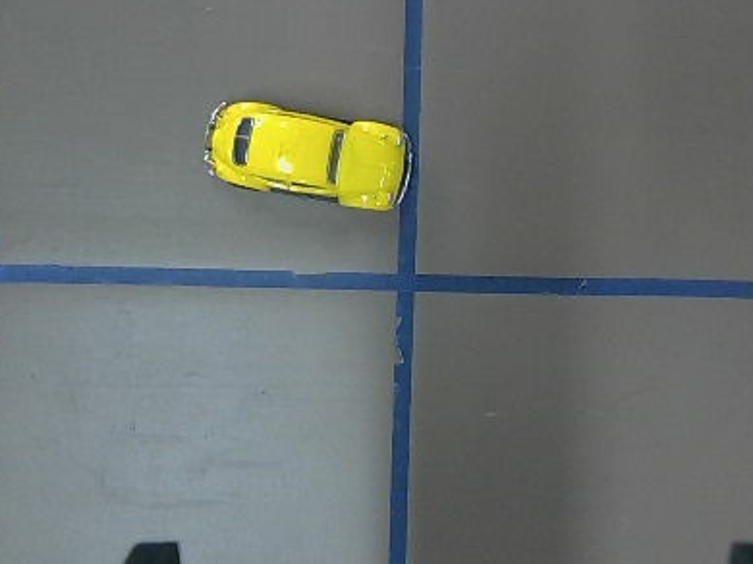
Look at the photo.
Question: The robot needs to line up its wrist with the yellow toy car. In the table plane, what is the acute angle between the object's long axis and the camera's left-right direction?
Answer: About 10°

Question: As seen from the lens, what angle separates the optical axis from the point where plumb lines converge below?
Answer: About 4°

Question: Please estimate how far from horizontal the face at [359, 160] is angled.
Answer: About 7°

